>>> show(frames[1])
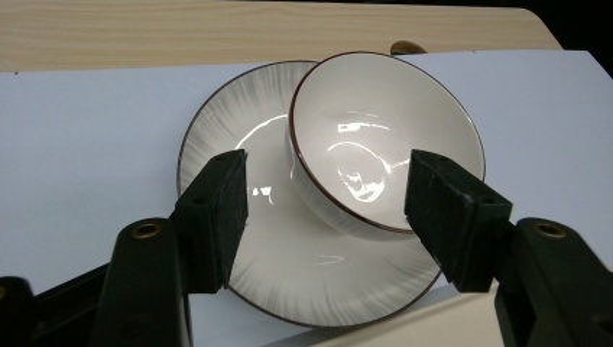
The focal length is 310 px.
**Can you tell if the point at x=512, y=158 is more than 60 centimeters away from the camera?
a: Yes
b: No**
b

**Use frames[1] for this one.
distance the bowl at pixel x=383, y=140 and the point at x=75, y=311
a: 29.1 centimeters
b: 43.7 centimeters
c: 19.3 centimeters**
c

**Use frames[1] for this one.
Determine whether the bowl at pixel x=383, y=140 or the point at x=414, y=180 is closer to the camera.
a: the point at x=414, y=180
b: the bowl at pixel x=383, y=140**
a

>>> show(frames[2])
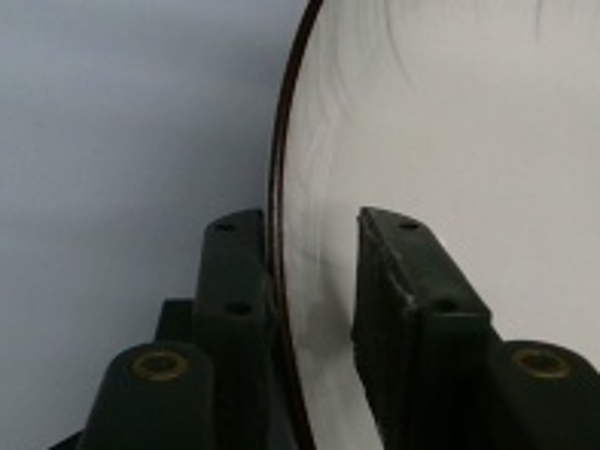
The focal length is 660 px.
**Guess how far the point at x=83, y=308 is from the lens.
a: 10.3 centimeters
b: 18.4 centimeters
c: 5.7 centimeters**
a

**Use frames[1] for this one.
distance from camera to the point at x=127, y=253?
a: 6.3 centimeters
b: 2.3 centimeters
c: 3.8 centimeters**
a

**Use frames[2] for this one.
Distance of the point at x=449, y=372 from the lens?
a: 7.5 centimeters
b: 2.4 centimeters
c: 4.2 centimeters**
a

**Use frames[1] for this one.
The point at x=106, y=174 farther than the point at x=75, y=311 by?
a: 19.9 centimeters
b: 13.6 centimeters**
b

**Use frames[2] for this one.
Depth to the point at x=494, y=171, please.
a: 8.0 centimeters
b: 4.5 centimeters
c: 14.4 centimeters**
c

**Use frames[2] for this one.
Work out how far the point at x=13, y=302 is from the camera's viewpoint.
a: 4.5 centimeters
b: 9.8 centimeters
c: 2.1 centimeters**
b

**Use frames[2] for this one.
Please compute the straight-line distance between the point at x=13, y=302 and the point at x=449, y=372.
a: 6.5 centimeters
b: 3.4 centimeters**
a

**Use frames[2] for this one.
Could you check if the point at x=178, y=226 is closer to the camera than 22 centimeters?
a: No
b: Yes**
b

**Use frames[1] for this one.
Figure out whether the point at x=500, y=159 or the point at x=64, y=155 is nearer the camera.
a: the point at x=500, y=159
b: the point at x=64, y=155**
b

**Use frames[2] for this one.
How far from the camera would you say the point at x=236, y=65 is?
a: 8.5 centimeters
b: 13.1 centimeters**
b

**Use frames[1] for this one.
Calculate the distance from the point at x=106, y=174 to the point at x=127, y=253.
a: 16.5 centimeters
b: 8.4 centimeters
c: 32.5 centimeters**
a

